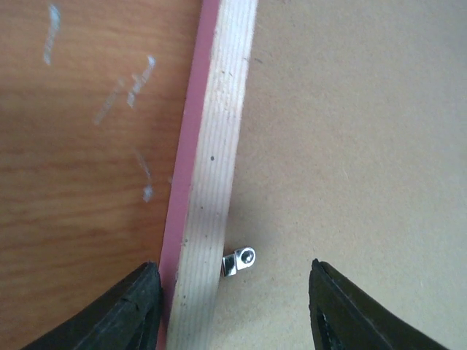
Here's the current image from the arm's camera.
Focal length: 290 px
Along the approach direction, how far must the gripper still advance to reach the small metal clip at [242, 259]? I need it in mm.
Approx. 22 millimeters.
